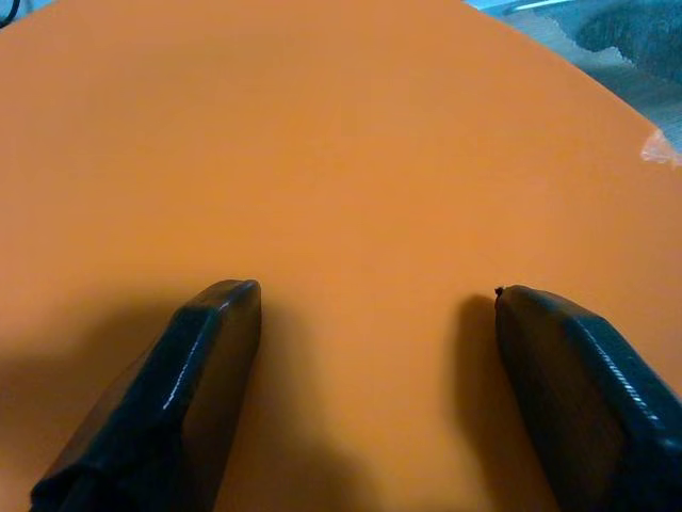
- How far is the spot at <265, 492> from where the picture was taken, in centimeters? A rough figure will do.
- Approx. 8 cm.
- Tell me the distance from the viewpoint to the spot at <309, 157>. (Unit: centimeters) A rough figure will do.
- Approx. 13 cm.
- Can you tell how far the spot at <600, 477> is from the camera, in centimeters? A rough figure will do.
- Approx. 6 cm.
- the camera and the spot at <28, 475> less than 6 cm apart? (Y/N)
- N.
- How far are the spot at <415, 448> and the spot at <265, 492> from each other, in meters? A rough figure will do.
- Approx. 0.03 m.
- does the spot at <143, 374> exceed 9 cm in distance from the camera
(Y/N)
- N.
